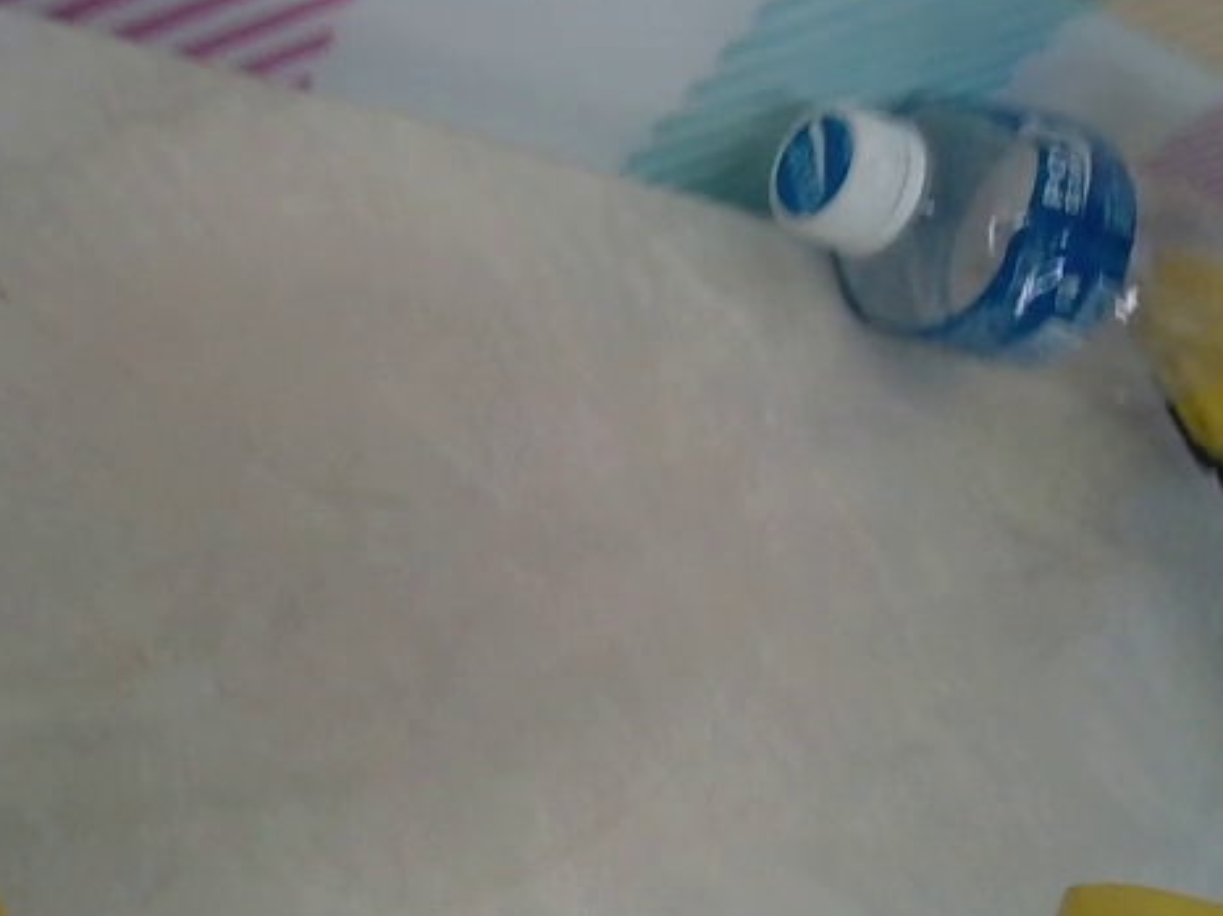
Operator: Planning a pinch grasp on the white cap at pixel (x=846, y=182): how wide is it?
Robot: approximately 3.7cm
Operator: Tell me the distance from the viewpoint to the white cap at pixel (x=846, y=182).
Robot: approximately 24.4cm
